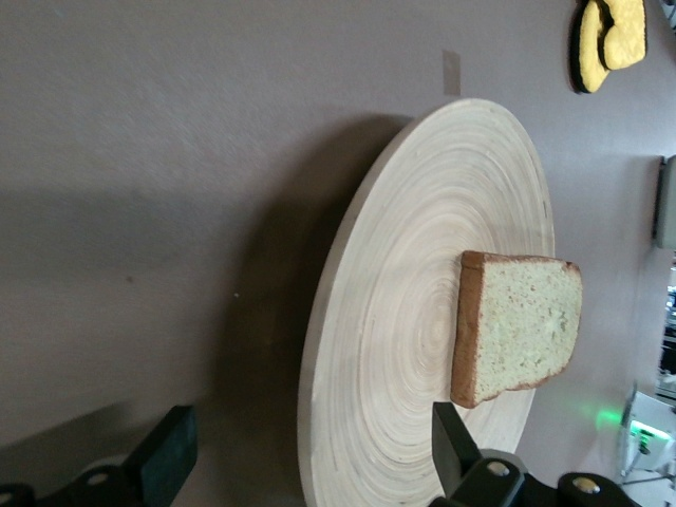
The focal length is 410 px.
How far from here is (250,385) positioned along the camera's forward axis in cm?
19.5

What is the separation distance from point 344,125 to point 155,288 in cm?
12.8

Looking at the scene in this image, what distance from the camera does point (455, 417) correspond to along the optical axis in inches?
5.35

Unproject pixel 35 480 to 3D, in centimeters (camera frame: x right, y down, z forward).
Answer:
(-10.1, 7.4, 13.5)

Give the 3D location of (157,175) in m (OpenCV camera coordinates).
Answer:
(-0.069, -0.031, 0.152)

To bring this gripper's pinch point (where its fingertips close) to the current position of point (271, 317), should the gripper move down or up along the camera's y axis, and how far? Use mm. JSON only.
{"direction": "up", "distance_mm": 33}

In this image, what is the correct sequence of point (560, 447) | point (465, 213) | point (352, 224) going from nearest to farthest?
1. point (352, 224)
2. point (465, 213)
3. point (560, 447)

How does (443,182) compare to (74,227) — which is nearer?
(74,227)

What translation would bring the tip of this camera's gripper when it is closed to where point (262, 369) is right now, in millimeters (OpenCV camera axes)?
(-28, -8, 35)

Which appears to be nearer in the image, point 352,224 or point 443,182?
point 352,224

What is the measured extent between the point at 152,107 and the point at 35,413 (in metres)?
0.112

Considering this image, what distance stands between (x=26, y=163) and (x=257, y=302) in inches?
4.00

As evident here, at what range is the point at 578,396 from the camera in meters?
0.668

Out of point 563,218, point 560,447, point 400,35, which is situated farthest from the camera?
point 560,447

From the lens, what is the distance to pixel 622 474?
3.559ft

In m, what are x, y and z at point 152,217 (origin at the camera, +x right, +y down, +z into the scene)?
(-0.071, -0.015, 0.153)

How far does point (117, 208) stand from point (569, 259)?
55.6 cm

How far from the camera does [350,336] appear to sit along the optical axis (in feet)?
0.662

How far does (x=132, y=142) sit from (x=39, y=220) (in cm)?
4.0

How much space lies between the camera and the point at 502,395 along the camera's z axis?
1.148 ft

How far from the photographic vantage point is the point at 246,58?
0.174 m

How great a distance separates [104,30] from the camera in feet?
0.442

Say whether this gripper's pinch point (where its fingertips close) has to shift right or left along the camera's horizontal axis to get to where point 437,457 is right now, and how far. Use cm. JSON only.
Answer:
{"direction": "right", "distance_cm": 4.3}

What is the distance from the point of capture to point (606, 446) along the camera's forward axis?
933 mm

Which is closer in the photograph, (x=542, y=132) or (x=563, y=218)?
(x=542, y=132)

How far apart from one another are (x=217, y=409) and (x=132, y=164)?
10.9 cm

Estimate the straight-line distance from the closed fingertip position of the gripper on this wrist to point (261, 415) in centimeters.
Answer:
5.0
